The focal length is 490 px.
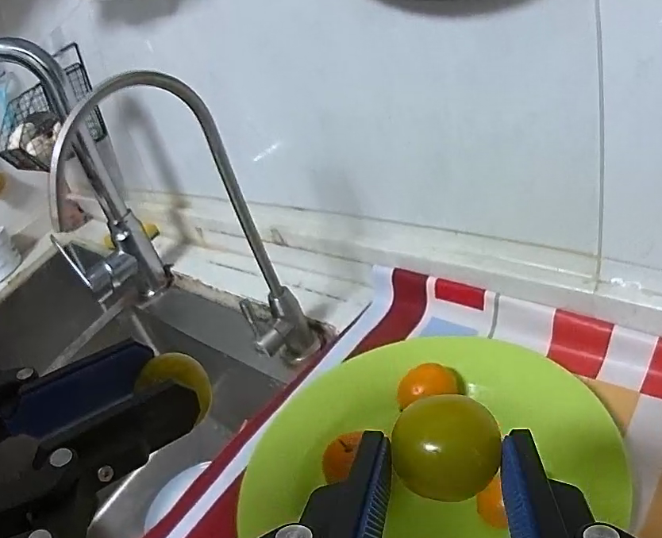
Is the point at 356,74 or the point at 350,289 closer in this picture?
the point at 356,74

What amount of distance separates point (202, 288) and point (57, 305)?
315 mm

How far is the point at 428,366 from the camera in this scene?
0.945 feet

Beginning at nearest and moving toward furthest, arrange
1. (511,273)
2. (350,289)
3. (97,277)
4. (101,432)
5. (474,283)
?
1. (101,432)
2. (511,273)
3. (474,283)
4. (350,289)
5. (97,277)

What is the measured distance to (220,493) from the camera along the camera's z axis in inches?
11.65

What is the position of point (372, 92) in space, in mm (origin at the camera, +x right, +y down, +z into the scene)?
(25, -124, 329)

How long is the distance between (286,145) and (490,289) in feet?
0.713

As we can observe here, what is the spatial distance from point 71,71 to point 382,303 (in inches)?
23.12

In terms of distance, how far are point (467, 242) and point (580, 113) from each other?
13.7 centimetres

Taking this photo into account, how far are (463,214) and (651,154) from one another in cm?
14.4

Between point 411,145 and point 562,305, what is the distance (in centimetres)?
15.3

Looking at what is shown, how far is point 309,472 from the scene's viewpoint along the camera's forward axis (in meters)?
0.278

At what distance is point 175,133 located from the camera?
541 mm

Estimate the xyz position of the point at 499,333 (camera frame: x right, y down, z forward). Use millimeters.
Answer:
(120, 46, 334)

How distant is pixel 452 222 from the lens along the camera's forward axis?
35.0 cm

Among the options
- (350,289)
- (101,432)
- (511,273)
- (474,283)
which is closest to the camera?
(101,432)

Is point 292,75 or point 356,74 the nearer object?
point 356,74

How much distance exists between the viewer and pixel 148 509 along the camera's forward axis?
31.7cm

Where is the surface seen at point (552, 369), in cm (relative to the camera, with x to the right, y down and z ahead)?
(13.3, 6.0, 26.8)

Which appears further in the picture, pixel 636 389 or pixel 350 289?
pixel 350 289

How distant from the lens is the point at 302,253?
47.4 centimetres

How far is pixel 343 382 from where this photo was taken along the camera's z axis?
32.0cm

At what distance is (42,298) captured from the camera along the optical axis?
0.727 metres
